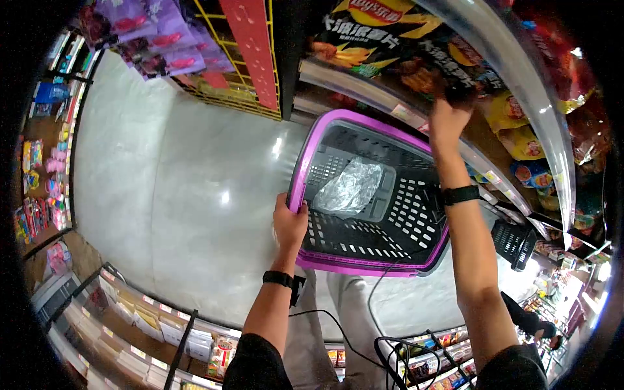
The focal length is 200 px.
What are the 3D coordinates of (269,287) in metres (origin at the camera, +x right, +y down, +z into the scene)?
(-0.087, 0.172, 0.347)

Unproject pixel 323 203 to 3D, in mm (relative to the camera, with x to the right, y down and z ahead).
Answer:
(37, 27, 934)

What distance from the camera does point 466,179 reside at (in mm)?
244

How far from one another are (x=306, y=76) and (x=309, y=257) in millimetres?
441

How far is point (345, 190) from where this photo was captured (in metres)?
0.93

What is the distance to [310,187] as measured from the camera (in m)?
0.92

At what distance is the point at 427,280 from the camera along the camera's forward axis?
1.26m

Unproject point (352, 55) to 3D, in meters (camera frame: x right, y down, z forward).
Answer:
(0.053, -0.206, 0.232)

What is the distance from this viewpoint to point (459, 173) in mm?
249

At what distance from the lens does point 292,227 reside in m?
0.45

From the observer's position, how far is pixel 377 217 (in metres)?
1.00

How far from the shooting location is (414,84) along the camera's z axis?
28.3cm

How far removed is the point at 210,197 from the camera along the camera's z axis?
922 mm
